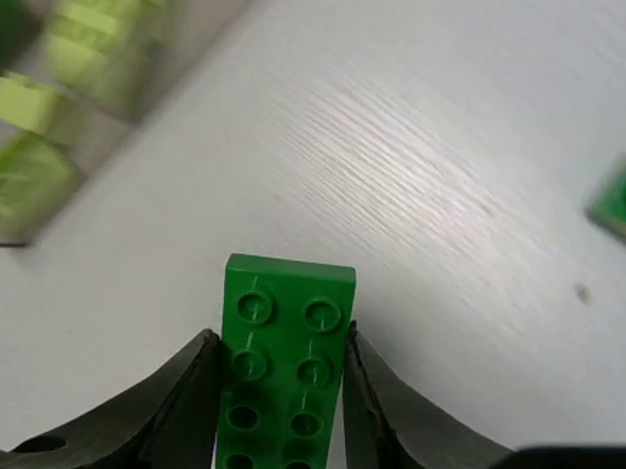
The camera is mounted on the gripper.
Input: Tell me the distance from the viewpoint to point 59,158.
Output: ~11 in
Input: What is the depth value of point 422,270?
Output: ~10 in
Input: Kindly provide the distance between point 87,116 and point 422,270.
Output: ~7 in
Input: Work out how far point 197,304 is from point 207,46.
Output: ~5 in
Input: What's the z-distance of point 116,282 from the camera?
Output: ~11 in
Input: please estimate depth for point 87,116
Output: ~11 in
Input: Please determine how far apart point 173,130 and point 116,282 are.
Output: ~3 in
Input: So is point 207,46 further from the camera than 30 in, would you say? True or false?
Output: False
